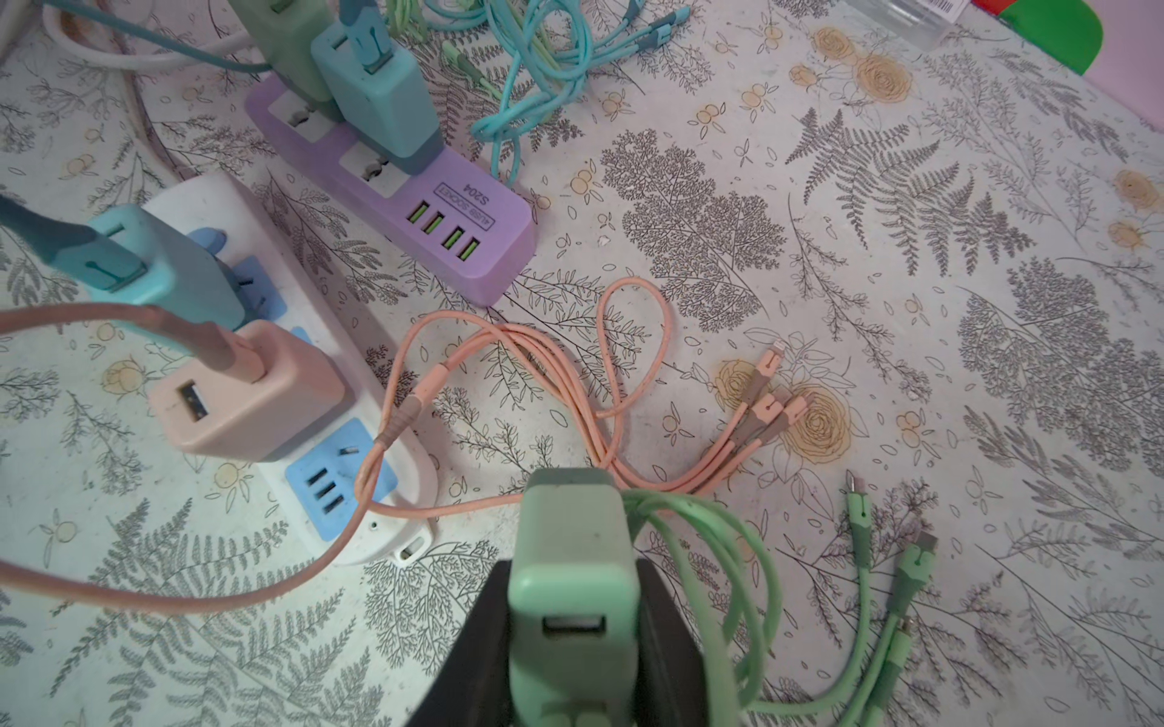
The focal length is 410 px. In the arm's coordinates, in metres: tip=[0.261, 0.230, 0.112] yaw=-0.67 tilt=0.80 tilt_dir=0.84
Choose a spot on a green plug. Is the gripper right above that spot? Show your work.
Green plug: at (567, 534)
Where the gripper would land: (570, 586)
Gap right in the image ≈ 0.000 m
Gap up in the image ≈ 0.011 m
Image right, in the arm's axes = (cos(yaw), sin(yaw)) = (cos(-0.67), sin(-0.67)) = (0.784, -0.621)
Image up, in the arm's axes = (-sin(yaw), cos(yaw)) = (0.621, 0.784)
Move = gap right × image right + gap up × image up = 0.000 × (0.784, -0.621) + 0.011 × (0.621, 0.784) = (0.007, 0.009) m
New position = tip + move = (0.261, 0.230) + (0.007, 0.009) = (0.268, 0.239) m
Length of the move = √(0.007² + 0.009²) = 0.011 m
Lined up (within 0.02 m)? 0.011 < 0.02, so yes
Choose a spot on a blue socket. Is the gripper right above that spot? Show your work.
Blue socket: at (340, 480)
Where the gripper would land: (570, 586)
Gap right in the image ≈ -0.089 m
Gap up in the image ≈ 0.027 m
Image right, in the arm's axes = (cos(yaw), sin(yaw)) = (cos(-0.67), sin(-0.67)) = (0.784, -0.621)
Image up, in the arm's axes = (-sin(yaw), cos(yaw)) = (0.621, 0.784)
Move = gap right × image right + gap up × image up = -0.089 × (0.784, -0.621) + 0.027 × (0.621, 0.784) = (-0.053, 0.076) m
New position = tip + move = (0.261, 0.230) + (-0.053, 0.076) = (0.208, 0.306) m
Length of the move = √((-0.053)² + 0.076²) = 0.093 m
Lined up (within 0.02 m)? 0.093 ≥ 0.02, so no
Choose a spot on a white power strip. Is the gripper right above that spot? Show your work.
White power strip: at (190, 195)
Where the gripper would land: (570, 586)
Gap right in the image ≈ -0.176 m
Gap up in the image ≈ 0.149 m
Image right, in the arm's axes = (cos(yaw), sin(yaw)) = (cos(-0.67), sin(-0.67)) = (0.784, -0.621)
Image up, in the arm's axes = (-sin(yaw), cos(yaw)) = (0.621, 0.784)
Move = gap right × image right + gap up × image up = -0.176 × (0.784, -0.621) + 0.149 × (0.621, 0.784) = (-0.045, 0.226) m
New position = tip + move = (0.261, 0.230) + (-0.045, 0.226) = (0.216, 0.456) m
Length of the move = √((-0.045)² + 0.226²) = 0.230 m
Lined up (within 0.02 m)? 0.230 ≥ 0.02, so no
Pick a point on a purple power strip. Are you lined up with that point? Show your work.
Purple power strip: at (402, 189)
Where the gripper would land: (570, 586)
Gap right in the image ≈ -0.078 m
Gap up in the image ≈ 0.154 m
Image right, in the arm's axes = (cos(yaw), sin(yaw)) = (cos(-0.67), sin(-0.67)) = (0.784, -0.621)
Image up, in the arm's axes = (-sin(yaw), cos(yaw)) = (0.621, 0.784)
Move = gap right × image right + gap up × image up = -0.078 × (0.784, -0.621) + 0.154 × (0.621, 0.784) = (0.034, 0.169) m
New position = tip + move = (0.261, 0.230) + (0.034, 0.169) = (0.295, 0.399) m
Length of the move = √(0.034² + 0.169²) = 0.172 m
Lined up (within 0.02 m)? 0.172 ≥ 0.02, so no
